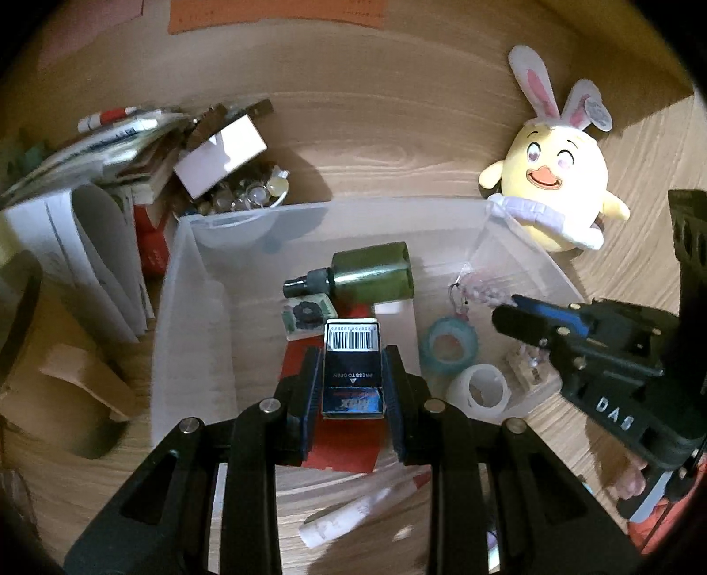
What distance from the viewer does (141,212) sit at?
14.7 centimetres

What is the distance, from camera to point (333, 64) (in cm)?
19.8

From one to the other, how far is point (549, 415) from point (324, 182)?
32.5cm

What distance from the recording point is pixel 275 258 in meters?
0.189

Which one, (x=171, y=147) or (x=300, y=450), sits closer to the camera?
(x=300, y=450)

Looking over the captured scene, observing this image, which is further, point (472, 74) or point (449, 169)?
point (449, 169)

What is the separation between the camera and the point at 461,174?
0.341 metres

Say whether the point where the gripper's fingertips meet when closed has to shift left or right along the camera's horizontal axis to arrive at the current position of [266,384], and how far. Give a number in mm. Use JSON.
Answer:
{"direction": "left", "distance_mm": 56}

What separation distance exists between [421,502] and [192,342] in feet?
0.520

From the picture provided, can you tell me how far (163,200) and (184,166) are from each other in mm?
33

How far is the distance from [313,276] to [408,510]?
168 millimetres

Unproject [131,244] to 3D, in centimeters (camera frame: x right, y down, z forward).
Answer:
(-16.0, -2.9, 14.6)

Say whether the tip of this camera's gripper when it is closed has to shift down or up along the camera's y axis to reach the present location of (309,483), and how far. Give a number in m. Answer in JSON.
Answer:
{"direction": "down", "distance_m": 0.077}

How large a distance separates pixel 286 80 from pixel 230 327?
228 millimetres

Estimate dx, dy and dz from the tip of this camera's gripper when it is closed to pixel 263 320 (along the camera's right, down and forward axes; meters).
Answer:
(-0.067, -0.009, 0.063)

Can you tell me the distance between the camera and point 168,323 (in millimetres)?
96

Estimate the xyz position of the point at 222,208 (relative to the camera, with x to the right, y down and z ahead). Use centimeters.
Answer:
(-10.0, -5.9, 18.5)

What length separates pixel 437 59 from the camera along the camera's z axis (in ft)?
0.690

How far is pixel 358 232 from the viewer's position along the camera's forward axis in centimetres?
19.6

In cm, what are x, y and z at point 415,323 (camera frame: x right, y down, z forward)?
(4.4, 2.7, 19.0)

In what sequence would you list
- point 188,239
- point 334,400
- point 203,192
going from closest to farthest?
point 334,400, point 188,239, point 203,192

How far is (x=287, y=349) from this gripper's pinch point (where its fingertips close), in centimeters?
5.0

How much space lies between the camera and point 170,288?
0.108 metres

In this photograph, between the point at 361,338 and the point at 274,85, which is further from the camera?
the point at 274,85

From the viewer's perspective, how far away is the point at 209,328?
0.155 m

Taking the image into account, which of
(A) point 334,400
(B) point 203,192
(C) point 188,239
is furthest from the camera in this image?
(B) point 203,192

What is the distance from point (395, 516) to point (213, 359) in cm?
14.4
